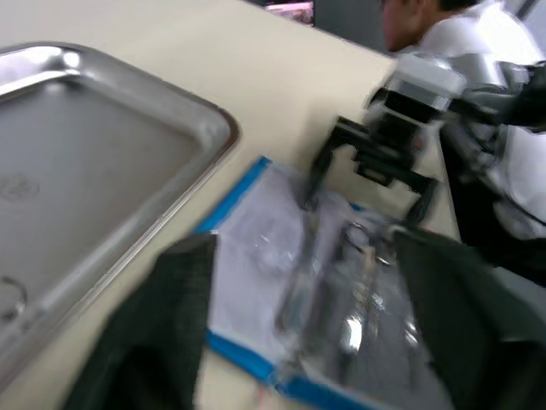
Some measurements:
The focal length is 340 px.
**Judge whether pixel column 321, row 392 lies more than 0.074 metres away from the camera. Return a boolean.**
true

